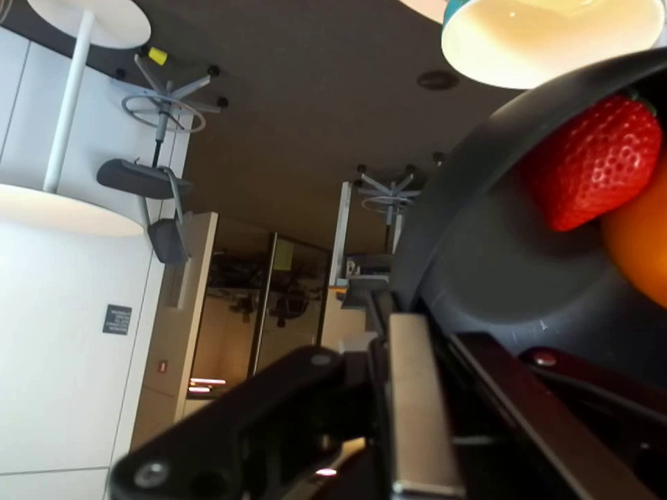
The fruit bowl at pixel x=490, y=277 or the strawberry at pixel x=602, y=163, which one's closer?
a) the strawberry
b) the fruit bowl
a

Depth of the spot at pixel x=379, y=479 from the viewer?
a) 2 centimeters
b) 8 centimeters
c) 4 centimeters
b

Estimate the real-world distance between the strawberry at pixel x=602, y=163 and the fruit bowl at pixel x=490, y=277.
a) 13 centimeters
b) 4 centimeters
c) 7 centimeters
c

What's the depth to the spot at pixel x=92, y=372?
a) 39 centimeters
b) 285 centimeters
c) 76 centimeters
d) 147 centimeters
b

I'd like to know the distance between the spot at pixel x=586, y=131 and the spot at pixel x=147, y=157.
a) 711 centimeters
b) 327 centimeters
b

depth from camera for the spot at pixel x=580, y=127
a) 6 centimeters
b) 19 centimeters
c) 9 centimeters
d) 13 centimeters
b

